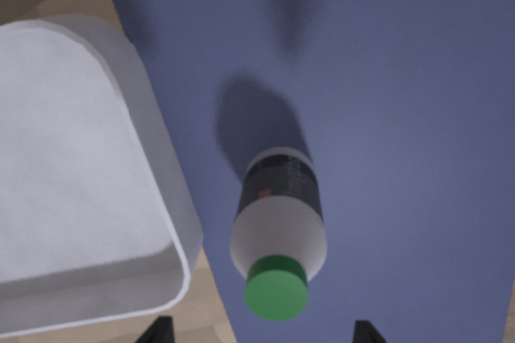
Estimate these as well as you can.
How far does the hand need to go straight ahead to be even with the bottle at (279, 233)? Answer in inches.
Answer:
Approx. 2.5 inches
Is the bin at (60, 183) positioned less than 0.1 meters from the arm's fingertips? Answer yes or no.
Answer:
No
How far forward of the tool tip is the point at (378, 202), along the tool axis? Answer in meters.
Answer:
Approx. 0.170 meters
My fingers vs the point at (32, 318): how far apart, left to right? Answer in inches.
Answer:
Left 7.3 inches
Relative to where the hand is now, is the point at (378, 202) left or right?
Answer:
Right
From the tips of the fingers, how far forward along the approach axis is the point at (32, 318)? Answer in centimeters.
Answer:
Approx. 14.2 centimeters
